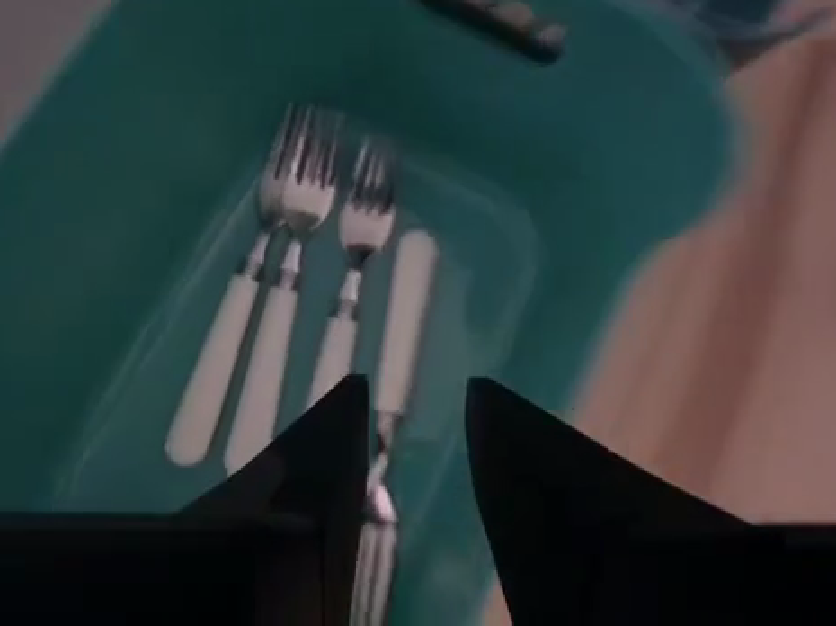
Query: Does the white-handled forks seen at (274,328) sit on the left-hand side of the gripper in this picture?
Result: Yes
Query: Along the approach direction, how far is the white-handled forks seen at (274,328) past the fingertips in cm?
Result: 14.2 centimetres
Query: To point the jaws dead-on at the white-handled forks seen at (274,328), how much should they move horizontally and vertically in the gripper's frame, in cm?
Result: Left 5.5 centimetres, down 4.1 centimetres
